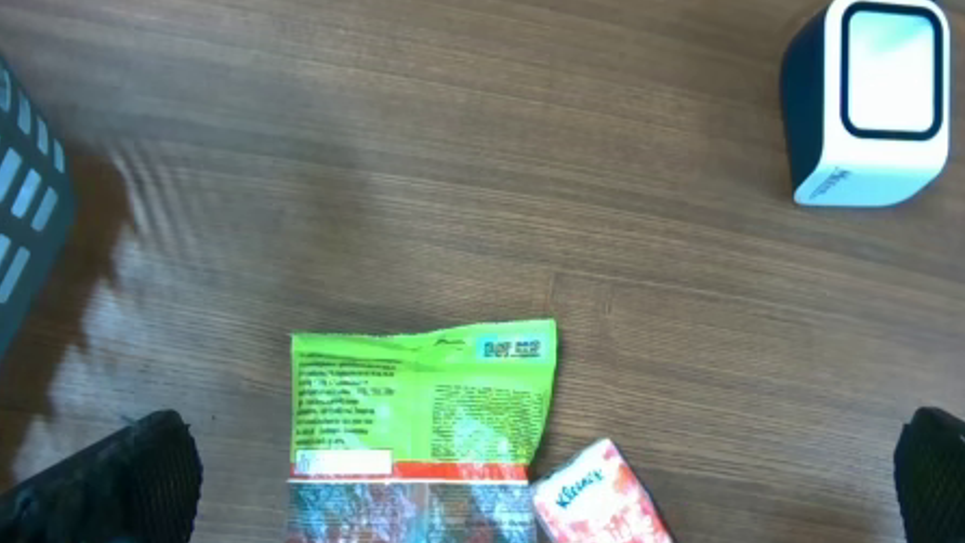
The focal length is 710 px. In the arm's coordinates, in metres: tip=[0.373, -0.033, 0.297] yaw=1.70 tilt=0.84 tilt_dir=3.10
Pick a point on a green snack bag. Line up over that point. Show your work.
Green snack bag: at (422, 405)
Where the gripper would land: (440, 465)
Offset right in the image ≈ -0.010 m
Offset up in the image ≈ 0.029 m
Image right, in the arm's axes = (cos(yaw), sin(yaw)) = (cos(1.70), sin(1.70)) = (-0.129, 0.992)
Image up, in the arm's axes = (-sin(yaw), cos(yaw)) = (-0.992, -0.129)
Move = offset right · image right + offset up · image up = -0.010 · (-0.129, 0.992) + 0.029 · (-0.992, -0.129) = (-0.027, -0.014) m
Target = tip + move = (0.373, -0.033) + (-0.027, -0.014) = (0.346, -0.047) m
Distance to move = √((-0.027)² + (-0.014)²) = 0.030 m
Lined up before moving (within 0.02 m)? 0.030 ≥ 0.02, so no
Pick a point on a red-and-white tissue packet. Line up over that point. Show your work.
Red-and-white tissue packet: at (596, 509)
Where the gripper would land: (440, 465)
Offset right in the image ≈ 0.079 m
Offset up in the image ≈ -0.020 m
Image right, in the arm's axes = (cos(yaw), sin(yaw)) = (cos(1.70), sin(1.70)) = (-0.129, 0.992)
Image up, in the arm's axes = (-sin(yaw), cos(yaw)) = (-0.992, -0.129)
Move = offset right · image right + offset up · image up = 0.079 · (-0.129, 0.992) + (-0.020) · (-0.992, -0.129) = (0.010, 0.081) m
Target = tip + move = (0.373, -0.033) + (0.010, 0.081) = (0.383, 0.048) m
Distance to move = √(0.010² + 0.081²) = 0.082 m
Lined up before moving (within 0.02 m)? 0.082 ≥ 0.02, so no
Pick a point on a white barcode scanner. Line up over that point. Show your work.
White barcode scanner: at (864, 68)
Where the gripper would land: (440, 465)
Offset right in the image ≈ 0.240 m
Offset up in the image ≈ 0.228 m
Image right, in the arm's axes = (cos(yaw), sin(yaw)) = (cos(1.70), sin(1.70)) = (-0.129, 0.992)
Image up, in the arm's axes = (-sin(yaw), cos(yaw)) = (-0.992, -0.129)
Move = offset right · image right + offset up · image up = 0.240 · (-0.129, 0.992) + 0.228 · (-0.992, -0.129) = (-0.257, 0.209) m
Target = tip + move = (0.373, -0.033) + (-0.257, 0.209) = (0.116, 0.176) m
Distance to move = √((-0.257)² + 0.209²) = 0.331 m
Lined up before moving (within 0.02 m)? 0.331 ≥ 0.02, so no
